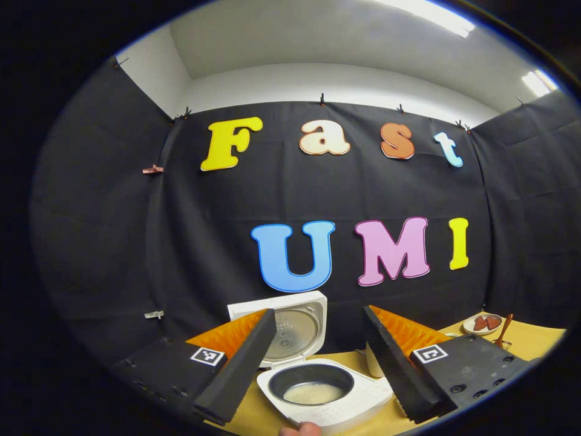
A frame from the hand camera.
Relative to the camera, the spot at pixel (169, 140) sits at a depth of 0.872 metres.
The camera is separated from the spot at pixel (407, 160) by 0.789 metres.
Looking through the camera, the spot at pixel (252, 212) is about 0.786 metres away.
